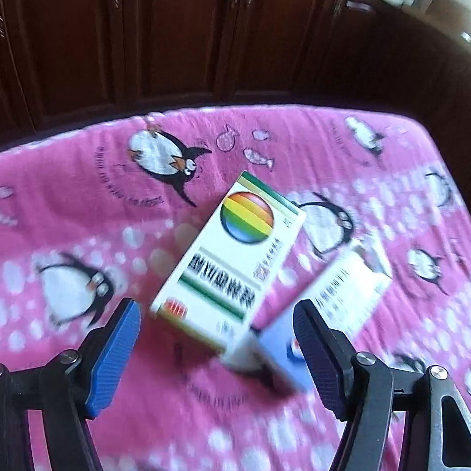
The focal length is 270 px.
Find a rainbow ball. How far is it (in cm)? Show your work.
Location: (247, 217)
Edges: (221, 208), (272, 226)
Size in pixels = √((272 − 221)² + (226 − 208)²) = 54 px
Physical size ≈ 3.3 cm
Distance = focal length × physical size / size in pixels = 270 × 3.3 / 54 = 16.5 cm
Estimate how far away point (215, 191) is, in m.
0.191
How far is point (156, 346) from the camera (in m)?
0.153
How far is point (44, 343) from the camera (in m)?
0.140
